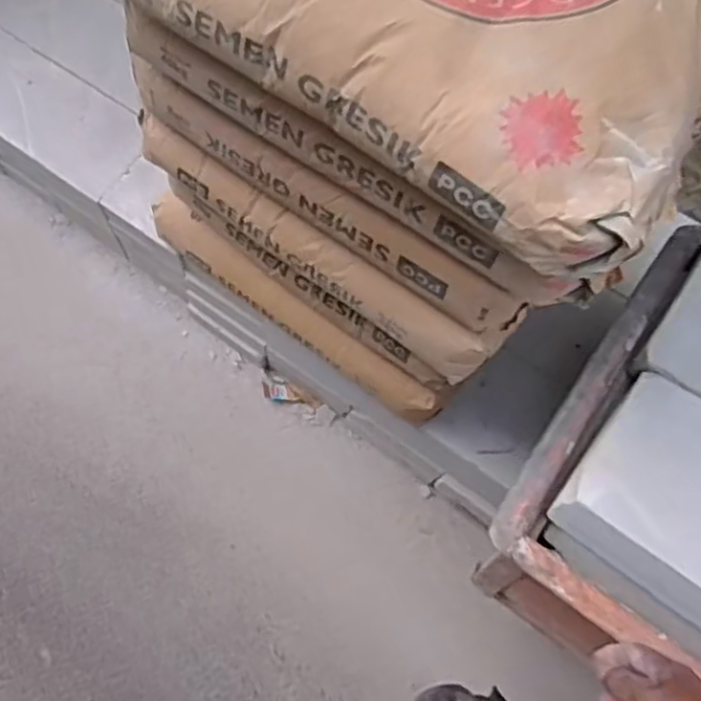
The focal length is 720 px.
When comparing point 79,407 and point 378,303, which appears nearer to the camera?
point 378,303

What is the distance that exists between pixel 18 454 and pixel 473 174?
3.881 ft

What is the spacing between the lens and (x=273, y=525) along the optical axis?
56.55 inches

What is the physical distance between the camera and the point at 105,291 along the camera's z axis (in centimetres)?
153.0

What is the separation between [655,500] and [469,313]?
10.00 inches

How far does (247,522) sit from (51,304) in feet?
2.046

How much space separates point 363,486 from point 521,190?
1.002 metres

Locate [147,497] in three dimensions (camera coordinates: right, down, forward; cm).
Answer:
(-40.0, 28.1, 140.8)

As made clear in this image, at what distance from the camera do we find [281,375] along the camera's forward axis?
1507 millimetres

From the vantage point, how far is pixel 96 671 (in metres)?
1.328

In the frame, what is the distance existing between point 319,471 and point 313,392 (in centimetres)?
15.5

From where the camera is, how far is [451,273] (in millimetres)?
779

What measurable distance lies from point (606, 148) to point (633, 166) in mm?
25

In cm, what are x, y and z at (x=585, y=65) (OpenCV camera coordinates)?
(17.0, -21.2, 54.6)

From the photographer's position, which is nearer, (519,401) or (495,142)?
(495,142)

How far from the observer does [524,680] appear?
138.0 centimetres

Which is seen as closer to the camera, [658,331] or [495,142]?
[495,142]

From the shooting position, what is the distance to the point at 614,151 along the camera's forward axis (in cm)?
55.6

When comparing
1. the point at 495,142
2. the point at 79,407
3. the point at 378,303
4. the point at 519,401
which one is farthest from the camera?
the point at 79,407

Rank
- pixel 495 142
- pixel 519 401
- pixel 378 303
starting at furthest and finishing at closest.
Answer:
pixel 519 401 → pixel 378 303 → pixel 495 142

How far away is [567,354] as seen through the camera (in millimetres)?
1244

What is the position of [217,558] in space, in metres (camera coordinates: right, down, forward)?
(-0.259, 0.385, 1.397)

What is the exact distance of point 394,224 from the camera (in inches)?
30.24
